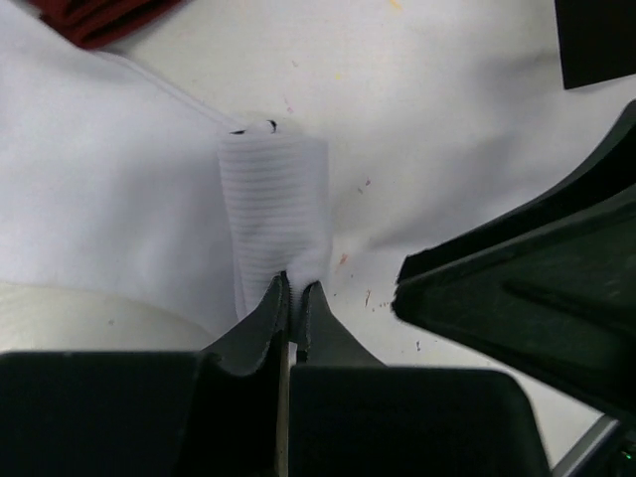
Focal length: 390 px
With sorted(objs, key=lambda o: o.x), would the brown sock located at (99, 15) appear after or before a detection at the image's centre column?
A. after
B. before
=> B
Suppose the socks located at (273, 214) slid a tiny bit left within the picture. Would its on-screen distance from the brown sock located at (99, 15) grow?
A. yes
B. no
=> B
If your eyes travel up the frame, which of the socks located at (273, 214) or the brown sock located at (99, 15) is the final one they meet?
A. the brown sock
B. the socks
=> A
